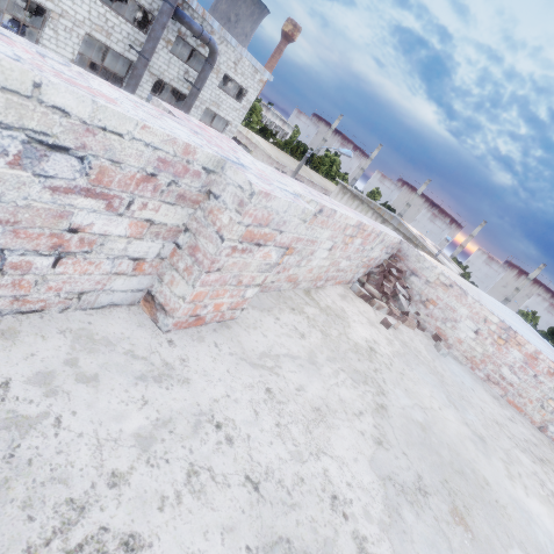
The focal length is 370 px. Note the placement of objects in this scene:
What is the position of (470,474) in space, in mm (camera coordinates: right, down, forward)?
(1356, 1380, 2434)

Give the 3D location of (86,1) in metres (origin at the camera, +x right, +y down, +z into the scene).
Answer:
(-8.67, -12.54, 18.49)

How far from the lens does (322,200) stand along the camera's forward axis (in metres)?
2.68

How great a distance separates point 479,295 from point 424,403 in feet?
47.2

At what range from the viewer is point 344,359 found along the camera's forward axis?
274 centimetres

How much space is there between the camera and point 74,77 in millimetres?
1115

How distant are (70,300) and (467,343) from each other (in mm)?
5133

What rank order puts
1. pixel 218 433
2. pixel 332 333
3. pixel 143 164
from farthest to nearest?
pixel 332 333, pixel 218 433, pixel 143 164

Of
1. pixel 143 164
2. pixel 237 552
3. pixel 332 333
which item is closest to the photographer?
pixel 237 552

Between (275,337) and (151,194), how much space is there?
50.2 inches

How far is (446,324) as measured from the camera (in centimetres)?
524

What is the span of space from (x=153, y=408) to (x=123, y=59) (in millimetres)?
42237

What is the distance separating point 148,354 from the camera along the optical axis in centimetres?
157

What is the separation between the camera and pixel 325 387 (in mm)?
2227

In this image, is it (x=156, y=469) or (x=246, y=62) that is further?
(x=246, y=62)

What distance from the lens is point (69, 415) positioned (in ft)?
3.77

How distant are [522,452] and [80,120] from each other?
444 cm

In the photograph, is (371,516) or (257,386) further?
(257,386)

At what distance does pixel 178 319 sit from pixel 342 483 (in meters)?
1.06

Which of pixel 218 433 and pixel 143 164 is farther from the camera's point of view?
pixel 218 433

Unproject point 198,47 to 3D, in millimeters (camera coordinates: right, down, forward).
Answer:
(-4681, -13779, 23792)

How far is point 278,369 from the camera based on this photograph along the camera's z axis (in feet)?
6.79

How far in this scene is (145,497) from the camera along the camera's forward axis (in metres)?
1.07
